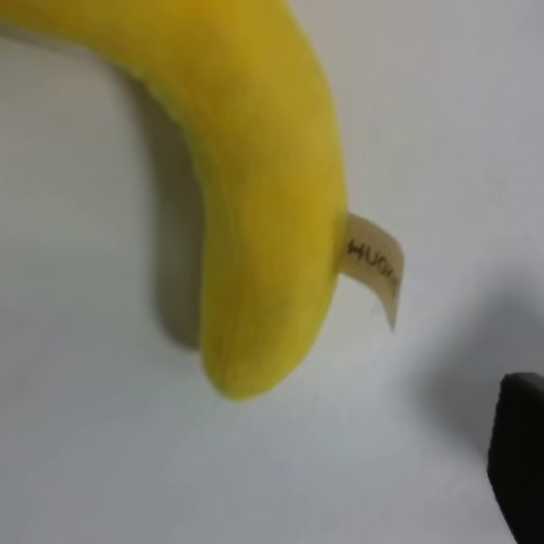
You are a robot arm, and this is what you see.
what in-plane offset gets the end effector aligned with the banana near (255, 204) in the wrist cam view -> Right by 0.6 inches and up by 0.5 inches
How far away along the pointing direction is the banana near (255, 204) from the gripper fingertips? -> 3.4 inches
